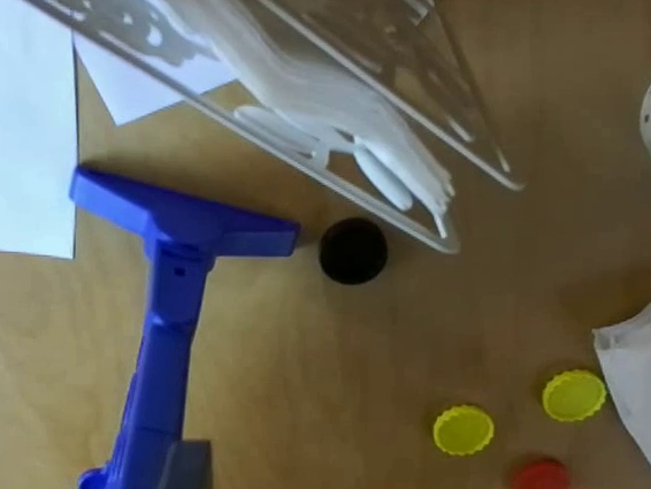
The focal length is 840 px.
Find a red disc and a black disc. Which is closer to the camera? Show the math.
Red disc: pixel (542, 481), depth ≈ 48.5 cm
Black disc: pixel (353, 252), depth ≈ 38.5 cm
Depths: 38.5 < 48.5
Closer to the camera: black disc
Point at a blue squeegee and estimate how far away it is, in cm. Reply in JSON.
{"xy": [165, 368], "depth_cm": 29.6}
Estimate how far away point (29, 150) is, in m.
0.36
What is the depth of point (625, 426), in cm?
46.6
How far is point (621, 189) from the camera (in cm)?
37.7
